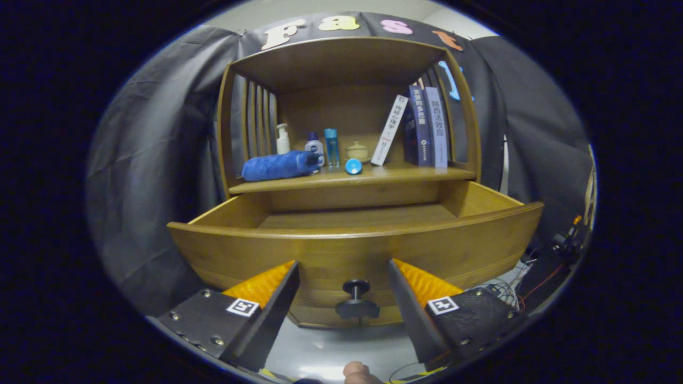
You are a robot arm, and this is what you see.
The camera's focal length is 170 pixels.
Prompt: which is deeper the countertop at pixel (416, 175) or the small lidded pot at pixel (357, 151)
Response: The small lidded pot

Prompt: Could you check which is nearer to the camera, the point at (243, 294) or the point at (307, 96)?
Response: The point at (243, 294)

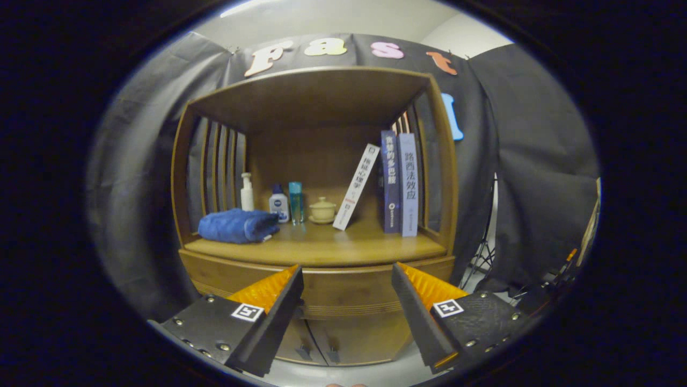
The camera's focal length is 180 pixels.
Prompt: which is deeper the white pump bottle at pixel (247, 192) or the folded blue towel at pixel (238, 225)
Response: The white pump bottle

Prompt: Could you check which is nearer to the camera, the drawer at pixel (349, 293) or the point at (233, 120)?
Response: The drawer at pixel (349, 293)

